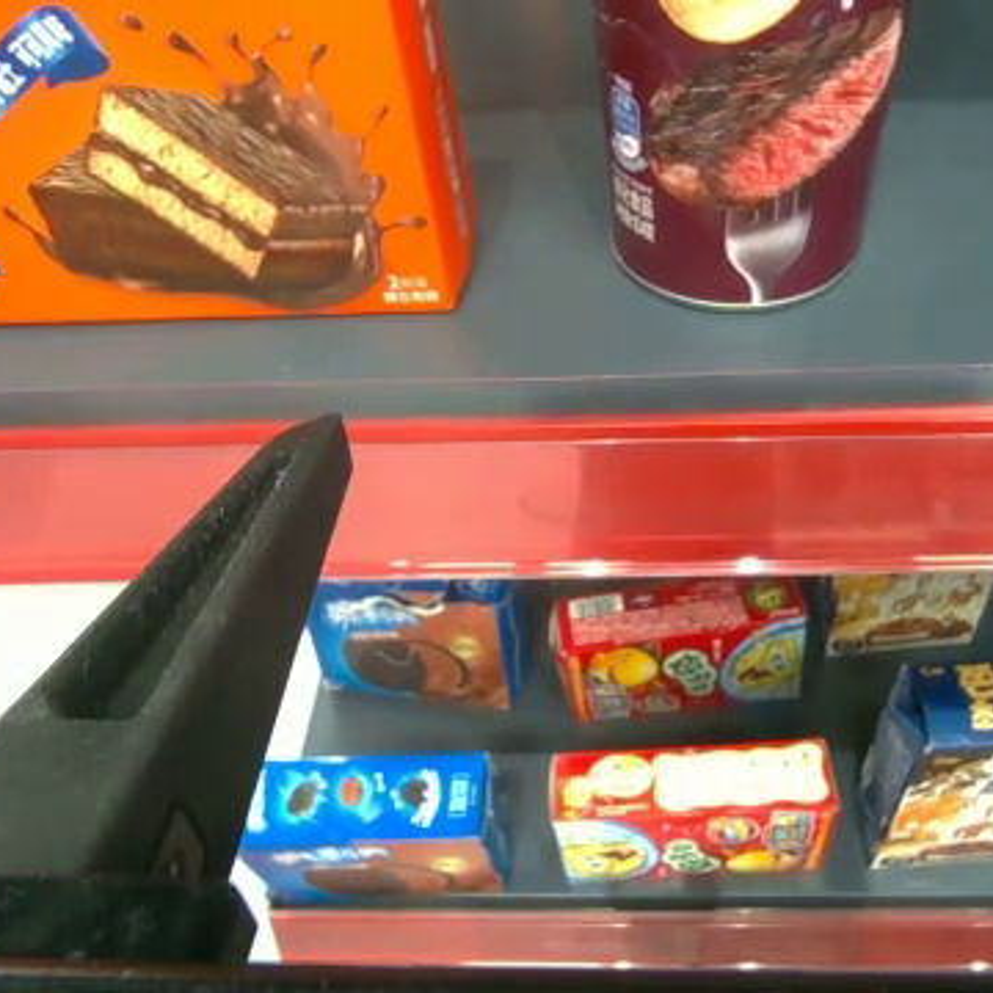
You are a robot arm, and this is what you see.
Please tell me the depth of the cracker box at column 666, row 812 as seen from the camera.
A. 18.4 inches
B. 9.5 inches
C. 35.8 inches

A.

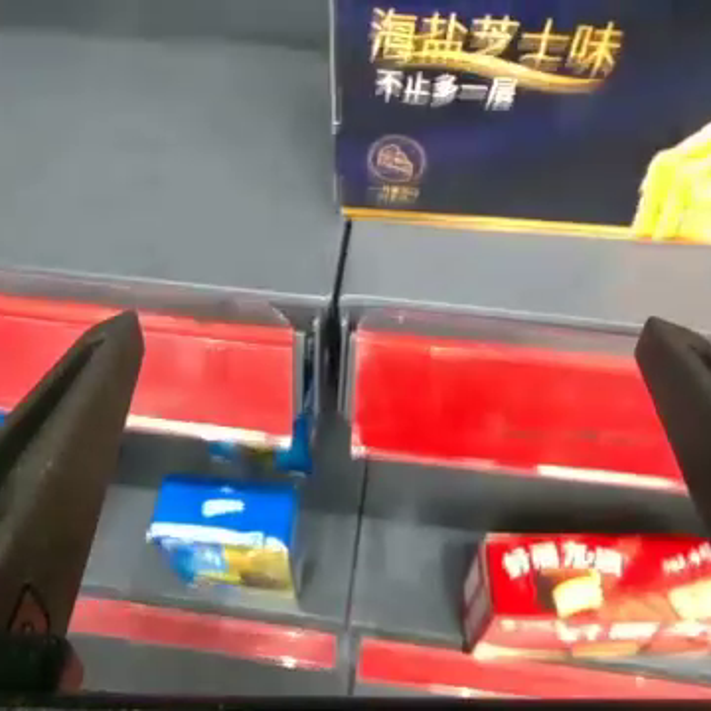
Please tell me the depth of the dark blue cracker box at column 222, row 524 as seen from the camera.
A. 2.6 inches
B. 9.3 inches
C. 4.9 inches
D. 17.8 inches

D.

